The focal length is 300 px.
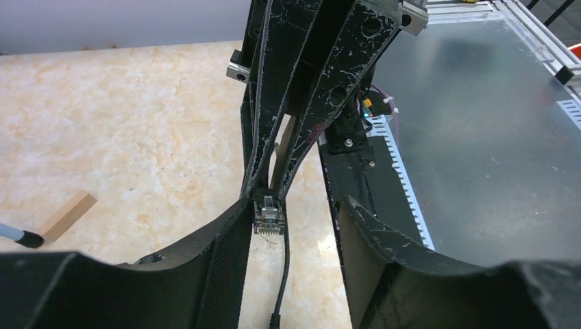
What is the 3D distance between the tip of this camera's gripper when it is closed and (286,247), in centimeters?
27.6

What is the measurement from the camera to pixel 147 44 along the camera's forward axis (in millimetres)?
737

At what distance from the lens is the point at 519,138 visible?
0.517m

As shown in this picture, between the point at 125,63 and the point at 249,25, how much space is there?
607 mm

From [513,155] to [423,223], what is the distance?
0.219m

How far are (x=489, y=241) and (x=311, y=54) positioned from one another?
416mm

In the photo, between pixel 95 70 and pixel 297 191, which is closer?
pixel 297 191

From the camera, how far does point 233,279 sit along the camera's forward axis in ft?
0.334

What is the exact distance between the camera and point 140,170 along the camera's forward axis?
18.94 inches

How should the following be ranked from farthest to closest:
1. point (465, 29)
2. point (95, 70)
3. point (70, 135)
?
point (465, 29) > point (95, 70) > point (70, 135)

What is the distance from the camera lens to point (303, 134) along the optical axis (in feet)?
0.480

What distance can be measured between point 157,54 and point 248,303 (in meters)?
0.560

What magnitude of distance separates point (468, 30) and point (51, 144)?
2.979 feet

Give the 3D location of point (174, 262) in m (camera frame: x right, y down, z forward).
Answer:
(-0.028, 0.023, 0.068)

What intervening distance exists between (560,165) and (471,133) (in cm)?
14.3

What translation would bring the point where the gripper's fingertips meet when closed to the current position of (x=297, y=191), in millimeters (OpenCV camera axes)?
(4, 23, 312)

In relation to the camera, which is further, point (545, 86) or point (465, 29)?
point (465, 29)

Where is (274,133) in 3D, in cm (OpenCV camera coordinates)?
(-1.0, -1.5, 14.5)

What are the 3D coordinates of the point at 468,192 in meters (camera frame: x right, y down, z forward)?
(0.268, 0.043, 0.456)

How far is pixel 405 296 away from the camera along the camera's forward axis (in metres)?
0.058

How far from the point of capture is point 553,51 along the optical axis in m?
0.654

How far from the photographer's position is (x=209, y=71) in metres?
0.619

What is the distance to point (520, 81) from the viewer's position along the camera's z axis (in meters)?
0.602

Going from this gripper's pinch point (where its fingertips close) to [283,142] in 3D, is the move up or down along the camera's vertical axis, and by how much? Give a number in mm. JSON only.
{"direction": "up", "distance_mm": 31}

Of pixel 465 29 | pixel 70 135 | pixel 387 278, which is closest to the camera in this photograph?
pixel 387 278

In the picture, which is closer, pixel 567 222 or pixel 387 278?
pixel 387 278

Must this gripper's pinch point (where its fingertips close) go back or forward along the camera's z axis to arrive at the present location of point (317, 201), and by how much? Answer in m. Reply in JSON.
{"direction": "forward", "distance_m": 0.303}
